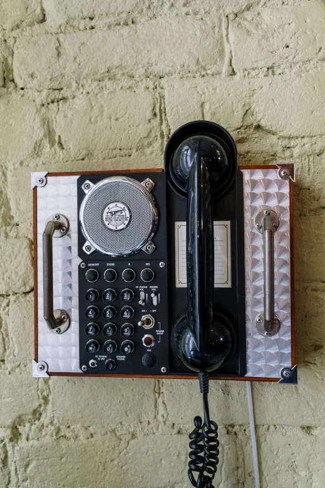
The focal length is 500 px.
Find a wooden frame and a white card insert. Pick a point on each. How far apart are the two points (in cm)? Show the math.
Wooden frame: at (160, 376), depth ≈ 46.7 cm
White card insert: at (218, 254), depth ≈ 45.7 cm
Difference across the image ≈ 12.5 cm
Depth difference = 46.7 - 45.7 = 1.0 cm
Total distance = √(difference across the image² + depth difference²) = √(12.5² + 1.0²) = 12.5 cm
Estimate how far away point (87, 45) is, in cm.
52.7
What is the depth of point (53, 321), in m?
0.468
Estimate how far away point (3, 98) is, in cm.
54.0
